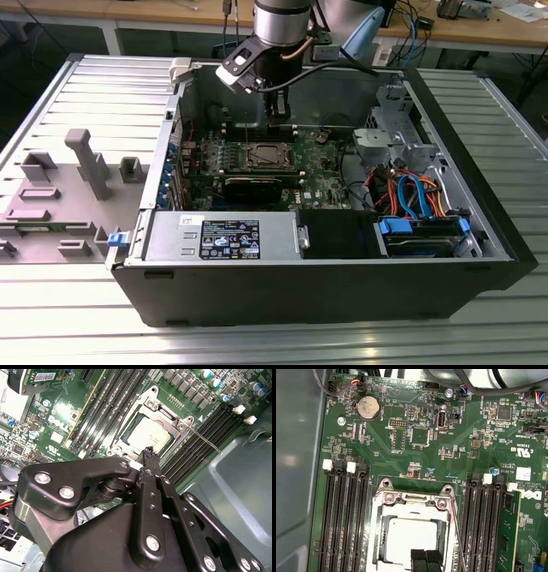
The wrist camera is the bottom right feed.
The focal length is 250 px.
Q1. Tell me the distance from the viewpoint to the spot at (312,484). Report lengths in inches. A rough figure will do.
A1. 9 inches.

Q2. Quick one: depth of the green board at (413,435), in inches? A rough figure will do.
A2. 9 inches.

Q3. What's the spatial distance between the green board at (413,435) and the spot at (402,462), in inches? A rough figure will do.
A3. 1 inch.

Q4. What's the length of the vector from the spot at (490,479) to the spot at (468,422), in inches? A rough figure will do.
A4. 2 inches.

